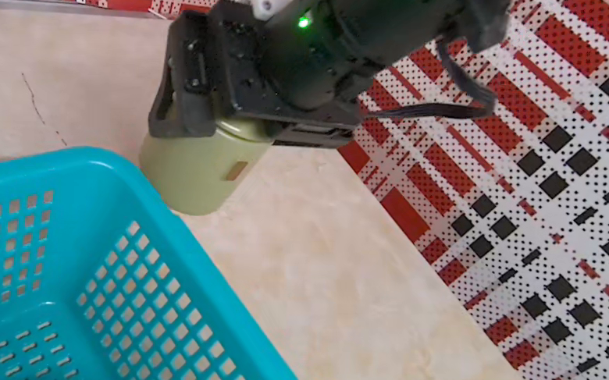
Operator: Of the surface at (336, 367) and the surface at (12, 193), which lies nearer to the camera? Reply in plain English.
Robot: Pretty sure it's the surface at (12, 193).
Operator: Which is nearest the camera out of the surface at (42, 284) and the surface at (553, 76)? Reply in plain English.
Robot: The surface at (42, 284) is the nearer one.
Operator: Depth check: is the surface at (122, 246) in front of the surface at (507, 162) from the camera's point of view? Reply YES or NO.
Robot: YES
Operator: What's the distance between the surface at (12, 193) and the surface at (42, 284)? Reply in plain English.
Robot: Around 8.4cm.
Operator: What's the camera's distance to the surface at (409, 172)? Reply in plain English.
Robot: The camera is 72.0cm from the surface at (409, 172).
